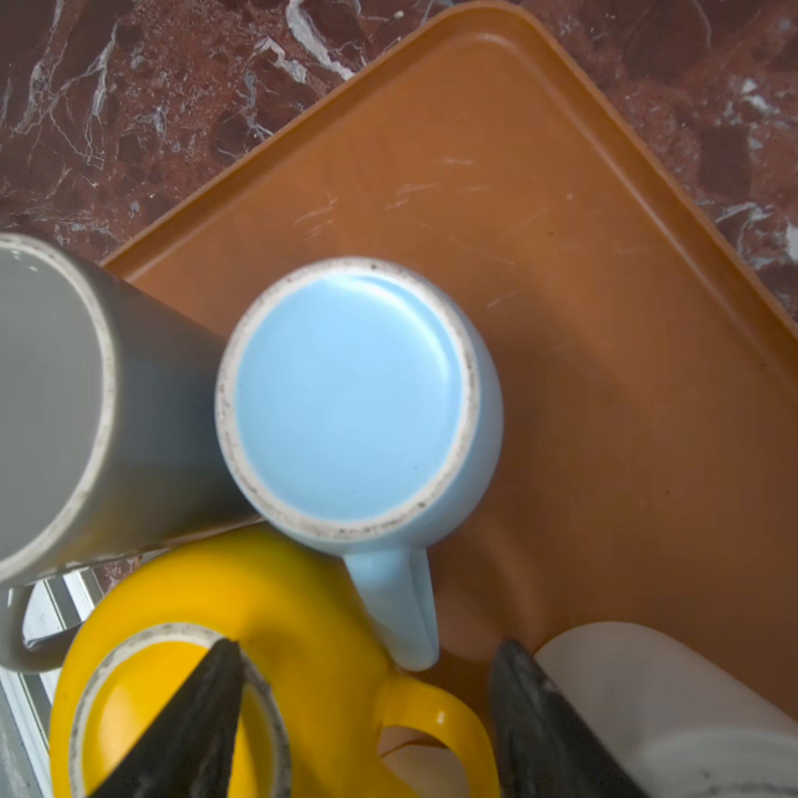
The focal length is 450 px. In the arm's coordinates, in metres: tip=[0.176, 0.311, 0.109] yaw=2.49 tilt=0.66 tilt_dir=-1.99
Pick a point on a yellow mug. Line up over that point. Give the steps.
Yellow mug: pixel (292, 607)
Going straight down, the gripper lands at: (371, 626)
Gap right in the picture ≈ -0.016 m
Gap up in the picture ≈ 0.006 m
Picture right, in the arm's axes = (cos(yaw), sin(yaw)) = (cos(2.49), sin(2.49)) = (-0.795, 0.606)
Picture up, in the arm's axes = (-sin(yaw), cos(yaw)) = (-0.606, -0.795)
Move = gap right × picture right + gap up × picture up = -0.016 × (-0.795, 0.606) + 0.006 × (-0.606, -0.795) = (0.009, -0.014) m
Target = tip + move = (0.176, 0.311) + (0.009, -0.014) = (0.185, 0.297) m
Length of the move = √(0.009² + (-0.014)²) = 0.017 m
Lined up before the move (within 0.02 m)? 0.017 < 0.02, so yes
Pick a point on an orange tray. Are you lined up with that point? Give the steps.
Orange tray: pixel (637, 344)
Going straight down, the gripper lands at: (371, 626)
Gap right in the picture ≈ 0.101 m
Gap up in the picture ≈ 0.086 m
Picture right, in the arm's axes = (cos(yaw), sin(yaw)) = (cos(2.49), sin(2.49)) = (-0.795, 0.606)
Picture up, in the arm's axes = (-sin(yaw), cos(yaw)) = (-0.606, -0.795)
Move = gap right × picture right + gap up × picture up = 0.101 × (-0.795, 0.606) + 0.086 × (-0.606, -0.795) = (-0.132, -0.007) m
Target = tip + move = (0.176, 0.311) + (-0.132, -0.007) = (0.044, 0.304) m
Length of the move = √((-0.132)² + (-0.007)²) = 0.132 m
Lined up (within 0.02 m)? 0.132 ≥ 0.02, so no
